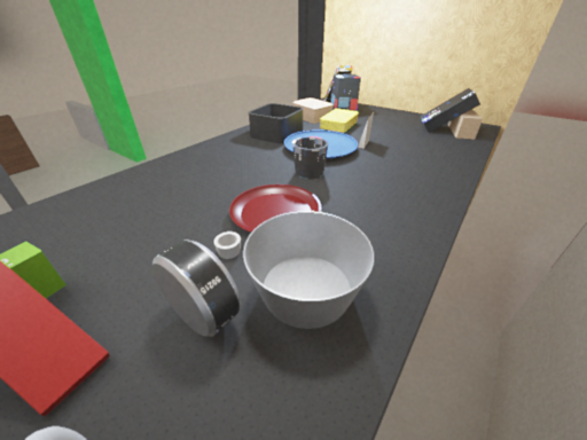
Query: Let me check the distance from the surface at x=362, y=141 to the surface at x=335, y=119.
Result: About 114 mm.
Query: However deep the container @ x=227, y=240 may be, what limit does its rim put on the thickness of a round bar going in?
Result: About 24 mm.
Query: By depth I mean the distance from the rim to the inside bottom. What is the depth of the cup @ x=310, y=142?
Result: About 52 mm.
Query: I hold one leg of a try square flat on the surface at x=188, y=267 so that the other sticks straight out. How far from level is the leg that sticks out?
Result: About 72 deg.
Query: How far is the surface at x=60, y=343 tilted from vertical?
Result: About 67 deg.
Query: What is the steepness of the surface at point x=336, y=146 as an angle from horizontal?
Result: About 2 deg.
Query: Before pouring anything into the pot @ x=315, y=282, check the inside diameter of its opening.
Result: About 121 mm.
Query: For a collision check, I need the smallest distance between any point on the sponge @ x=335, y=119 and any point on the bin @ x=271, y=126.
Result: About 44 mm.
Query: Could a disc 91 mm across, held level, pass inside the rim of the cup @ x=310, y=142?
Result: No.
